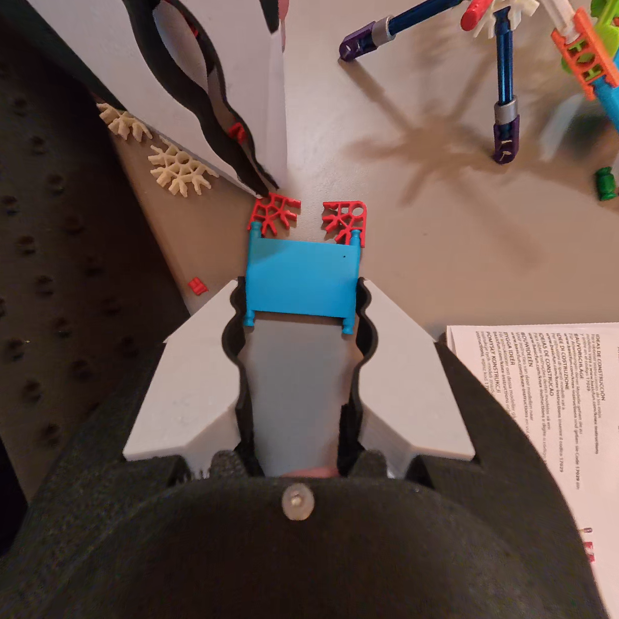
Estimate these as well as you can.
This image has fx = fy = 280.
Is the point at column 609, row 581 in front of the point at column 178, row 335, as seen from the camera? Return a boolean. False
Tell me the distance between the camera and the point at column 51, row 370. (in m) 0.127 m.
I want the one farther from the camera, the point at column 209, row 420 or the point at column 247, row 346. The point at column 247, row 346.
Distance, the point at column 51, row 370 to the point at column 247, row 346, in m? 0.089 m.
Please tell me whether the point at column 133, row 50 or the point at column 493, row 457 is farther from the camera. The point at column 133, row 50.
